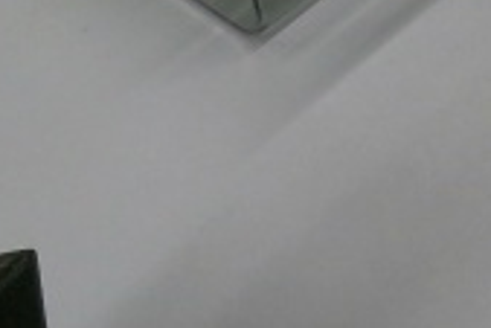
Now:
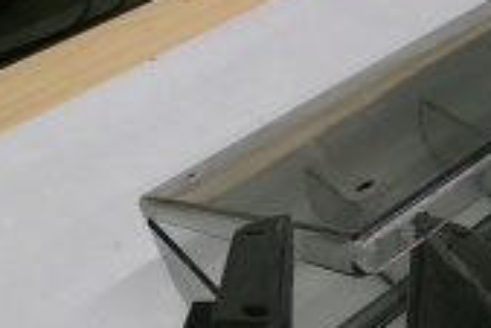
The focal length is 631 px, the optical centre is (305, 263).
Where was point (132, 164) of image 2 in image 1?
out of view
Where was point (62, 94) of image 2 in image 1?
out of view
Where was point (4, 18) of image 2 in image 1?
out of view
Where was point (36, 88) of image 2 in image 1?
out of view
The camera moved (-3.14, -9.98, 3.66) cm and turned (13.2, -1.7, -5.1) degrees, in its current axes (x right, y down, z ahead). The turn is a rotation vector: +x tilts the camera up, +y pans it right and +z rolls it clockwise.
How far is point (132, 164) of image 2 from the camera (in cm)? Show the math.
Match in image 1: out of view, so can't triangulate
Depth by eye ≈ 28.1 cm
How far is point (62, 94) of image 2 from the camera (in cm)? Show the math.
Match in image 1: out of view, so can't triangulate
Depth by eye ≈ 36.1 cm
